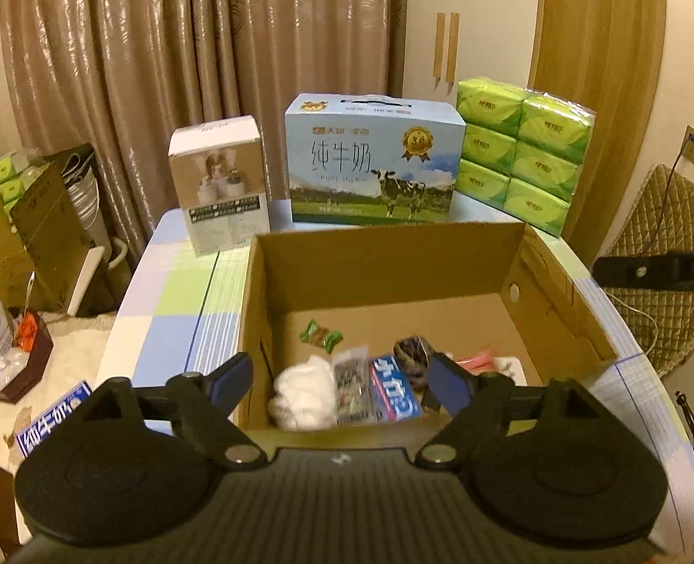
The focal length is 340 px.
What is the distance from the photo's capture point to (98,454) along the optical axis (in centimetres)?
4.8

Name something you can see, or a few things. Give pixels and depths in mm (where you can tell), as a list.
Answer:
- clear sesame snack packet (350, 386)
- white carton (218, 188): 453 mm
- blue packet (392, 393): 328 mm
- white wad (306, 398): 301 mm
- open cardboard box (440, 270): 420 mm
- green candy (320, 335): 408 mm

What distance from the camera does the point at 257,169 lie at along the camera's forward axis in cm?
45.7

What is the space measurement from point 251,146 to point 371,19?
1.072 metres

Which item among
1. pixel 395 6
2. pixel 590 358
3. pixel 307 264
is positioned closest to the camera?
pixel 590 358

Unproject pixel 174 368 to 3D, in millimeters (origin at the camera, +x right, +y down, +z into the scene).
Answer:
(-216, 110, 370)

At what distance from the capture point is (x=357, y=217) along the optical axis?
0.575 meters

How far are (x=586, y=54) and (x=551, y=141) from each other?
0.298 meters

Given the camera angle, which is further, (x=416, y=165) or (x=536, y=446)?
(x=416, y=165)

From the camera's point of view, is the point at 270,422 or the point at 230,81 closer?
the point at 270,422

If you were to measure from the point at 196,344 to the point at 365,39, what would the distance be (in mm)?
1303

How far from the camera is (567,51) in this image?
46.1cm

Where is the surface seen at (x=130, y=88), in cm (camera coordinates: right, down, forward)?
(-89.6, -80.2, 99.8)

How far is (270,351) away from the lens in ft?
1.146

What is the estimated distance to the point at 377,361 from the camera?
1.167 feet

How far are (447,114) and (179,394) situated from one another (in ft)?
1.752

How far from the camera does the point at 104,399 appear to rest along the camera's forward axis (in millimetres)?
72

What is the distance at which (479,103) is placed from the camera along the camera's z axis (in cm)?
53.0
